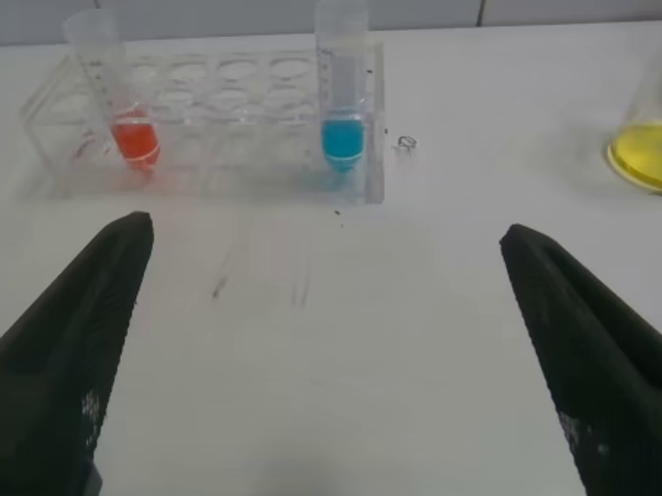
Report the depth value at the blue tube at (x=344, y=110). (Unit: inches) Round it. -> 11
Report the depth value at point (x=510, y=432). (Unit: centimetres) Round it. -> 23
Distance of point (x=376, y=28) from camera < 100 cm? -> Yes.
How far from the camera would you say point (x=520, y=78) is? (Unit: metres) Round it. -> 0.43
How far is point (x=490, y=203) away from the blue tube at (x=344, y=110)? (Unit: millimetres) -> 120
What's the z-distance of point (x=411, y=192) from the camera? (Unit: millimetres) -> 341
